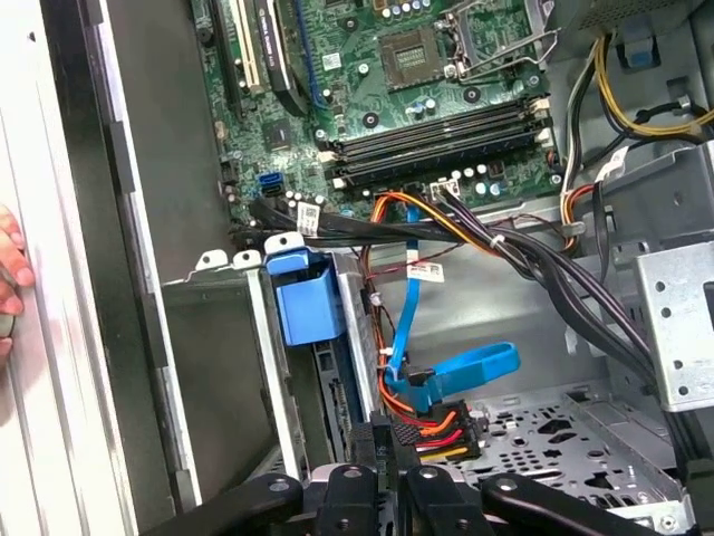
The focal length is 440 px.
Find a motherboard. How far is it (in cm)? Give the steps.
Position in the image: (346, 101)
Edge pixels: (212, 115), (547, 87)
Size in the image = sqrt((547 - 212)**2 + (115 - 87)**2) = 336 px
True size ~ 25.2 cm
Distance from the camera = focal length * true size / size in the image = 440 * 25.2 / 336 = 33.0 cm
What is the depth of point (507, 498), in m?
0.101
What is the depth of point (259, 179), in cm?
33.5
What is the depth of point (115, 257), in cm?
18.5
